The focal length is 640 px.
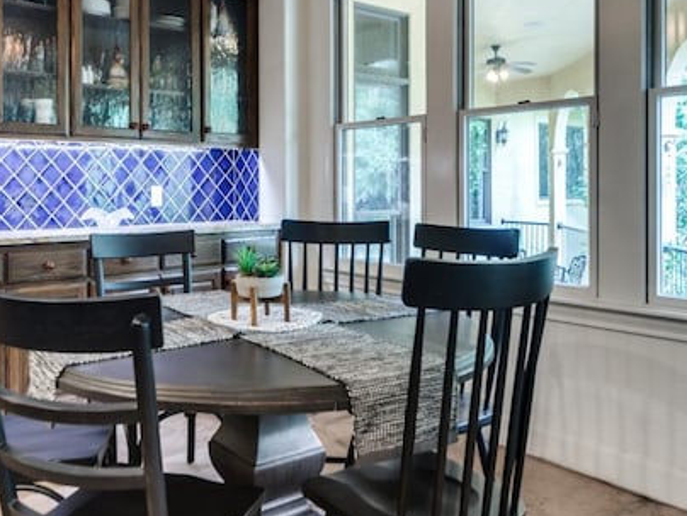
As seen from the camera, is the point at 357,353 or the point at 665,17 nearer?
the point at 357,353

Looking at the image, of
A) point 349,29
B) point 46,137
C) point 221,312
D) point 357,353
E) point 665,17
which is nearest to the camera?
point 357,353

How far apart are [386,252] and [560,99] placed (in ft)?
4.53

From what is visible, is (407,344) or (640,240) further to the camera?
(640,240)

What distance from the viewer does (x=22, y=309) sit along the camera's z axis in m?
1.07

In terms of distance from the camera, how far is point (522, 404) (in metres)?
1.50

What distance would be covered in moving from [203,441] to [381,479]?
1.63 metres

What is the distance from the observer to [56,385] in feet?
4.73

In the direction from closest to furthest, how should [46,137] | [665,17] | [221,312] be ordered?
1. [221,312]
2. [665,17]
3. [46,137]

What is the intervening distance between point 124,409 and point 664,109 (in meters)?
2.39

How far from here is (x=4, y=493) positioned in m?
1.24

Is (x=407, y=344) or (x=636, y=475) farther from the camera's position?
(x=636, y=475)

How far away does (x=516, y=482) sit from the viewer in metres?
1.52

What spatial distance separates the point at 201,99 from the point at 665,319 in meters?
2.74

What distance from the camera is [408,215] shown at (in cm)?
374

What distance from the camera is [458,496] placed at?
1605 mm

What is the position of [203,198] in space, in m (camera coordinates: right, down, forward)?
(-0.95, -0.40, 4.21)

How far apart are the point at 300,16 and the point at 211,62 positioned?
659mm

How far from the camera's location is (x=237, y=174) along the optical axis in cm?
434

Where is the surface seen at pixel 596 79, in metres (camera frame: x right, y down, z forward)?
(1.07, -0.77, 2.78)

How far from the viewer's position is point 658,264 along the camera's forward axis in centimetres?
269

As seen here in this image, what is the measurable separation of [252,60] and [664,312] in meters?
2.81

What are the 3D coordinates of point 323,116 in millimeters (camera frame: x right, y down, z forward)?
(-129, -908, 4030)
